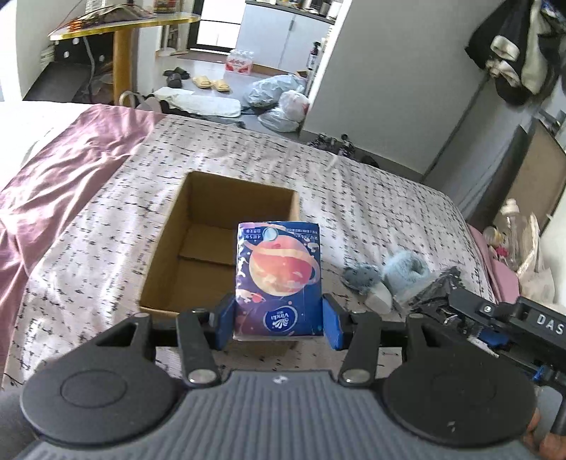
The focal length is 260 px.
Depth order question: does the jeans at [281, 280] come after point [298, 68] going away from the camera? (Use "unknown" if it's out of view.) unknown
Looking at this photo, what's the depth of point [154, 135]? 50.7 cm
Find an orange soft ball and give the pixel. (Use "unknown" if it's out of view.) unknown
what is distance of point [254, 313] to the camera 12.4 cm
At which pixel can you see a brown cardboard box, and how far away, in centimeters? (Use "unknown" if it's out of view.) [166, 244], 26.8 cm
